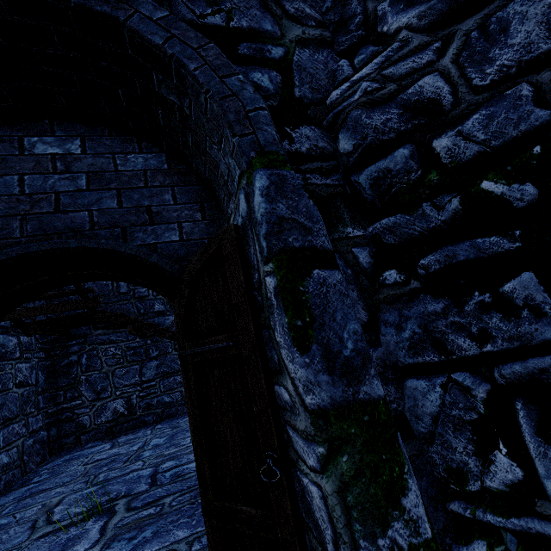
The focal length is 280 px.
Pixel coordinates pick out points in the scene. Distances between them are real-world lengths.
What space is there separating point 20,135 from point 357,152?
2.86m

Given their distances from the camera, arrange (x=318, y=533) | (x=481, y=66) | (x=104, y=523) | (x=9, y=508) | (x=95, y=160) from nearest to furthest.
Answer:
(x=318, y=533), (x=481, y=66), (x=95, y=160), (x=104, y=523), (x=9, y=508)

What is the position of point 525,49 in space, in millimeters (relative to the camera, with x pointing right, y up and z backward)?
(1371, 1239, -1511)

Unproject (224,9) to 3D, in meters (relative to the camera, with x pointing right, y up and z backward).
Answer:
(-0.38, 1.97, -2.04)

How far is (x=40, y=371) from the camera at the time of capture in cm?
720

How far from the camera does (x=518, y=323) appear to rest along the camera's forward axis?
56.4 inches

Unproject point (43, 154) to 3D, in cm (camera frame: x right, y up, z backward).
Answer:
(-203, 106, -242)

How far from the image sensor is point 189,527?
302cm

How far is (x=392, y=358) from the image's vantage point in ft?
5.51

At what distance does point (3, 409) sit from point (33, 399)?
1.09 meters

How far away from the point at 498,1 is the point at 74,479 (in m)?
8.22

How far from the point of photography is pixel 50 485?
5.17 metres

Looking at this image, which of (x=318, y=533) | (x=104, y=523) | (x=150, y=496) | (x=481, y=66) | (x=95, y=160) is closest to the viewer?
(x=318, y=533)

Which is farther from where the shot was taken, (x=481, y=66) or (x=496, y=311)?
(x=481, y=66)

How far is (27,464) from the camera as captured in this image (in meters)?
6.12

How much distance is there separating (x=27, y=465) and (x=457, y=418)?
867 cm

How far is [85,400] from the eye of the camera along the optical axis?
7.78 meters

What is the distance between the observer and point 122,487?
4.36 metres

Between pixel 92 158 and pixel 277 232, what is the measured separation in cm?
213

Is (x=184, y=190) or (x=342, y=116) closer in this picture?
(x=342, y=116)

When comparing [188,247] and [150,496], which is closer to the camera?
[188,247]

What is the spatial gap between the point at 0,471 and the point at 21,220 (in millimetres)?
6174

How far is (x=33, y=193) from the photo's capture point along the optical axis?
232 cm
